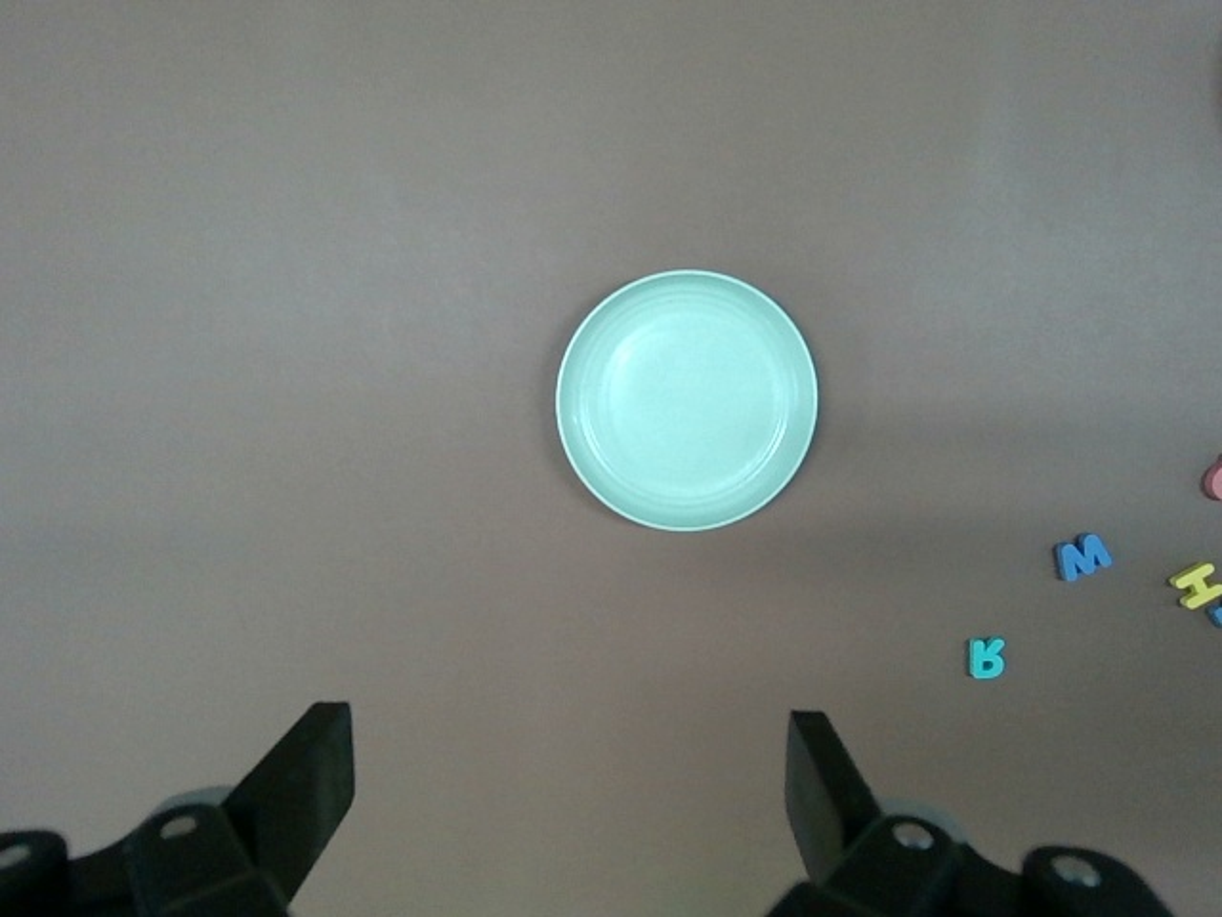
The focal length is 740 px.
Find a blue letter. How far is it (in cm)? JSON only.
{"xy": [1089, 554], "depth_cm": 59.9}
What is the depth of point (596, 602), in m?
0.619
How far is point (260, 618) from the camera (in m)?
0.626
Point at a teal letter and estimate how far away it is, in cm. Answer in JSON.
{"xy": [986, 663], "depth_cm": 61.7}
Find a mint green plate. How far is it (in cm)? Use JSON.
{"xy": [684, 390], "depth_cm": 58.8}
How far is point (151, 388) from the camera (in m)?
0.599
